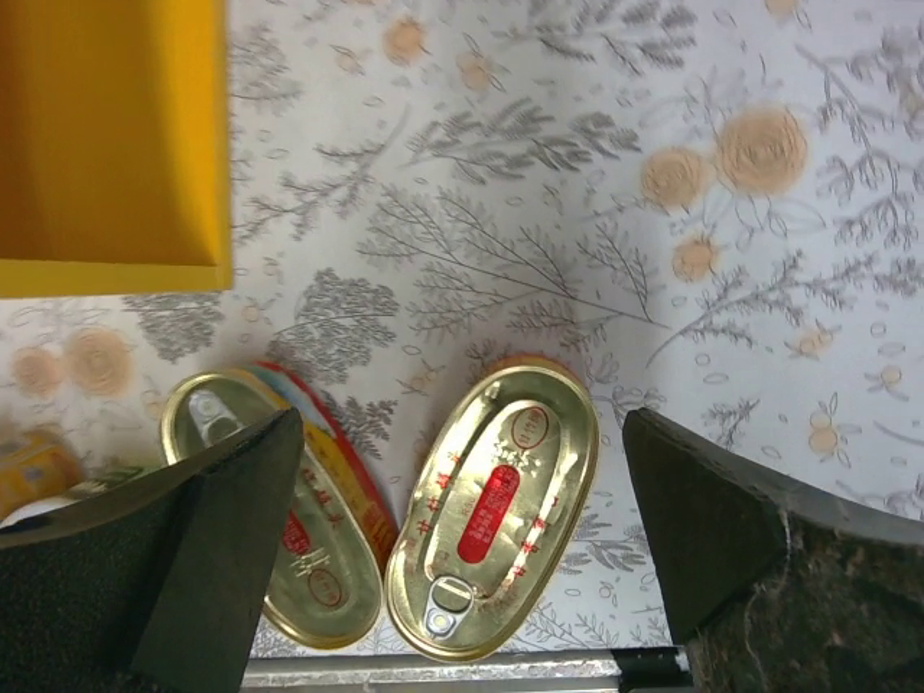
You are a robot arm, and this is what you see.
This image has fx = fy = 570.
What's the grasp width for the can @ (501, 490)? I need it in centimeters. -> 7.1cm
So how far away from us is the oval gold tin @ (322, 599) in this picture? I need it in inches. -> 10.6in
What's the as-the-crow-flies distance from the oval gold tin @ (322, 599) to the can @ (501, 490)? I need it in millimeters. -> 104mm
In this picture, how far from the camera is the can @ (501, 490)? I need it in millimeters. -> 249mm
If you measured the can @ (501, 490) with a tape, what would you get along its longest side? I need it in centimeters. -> 14.9cm
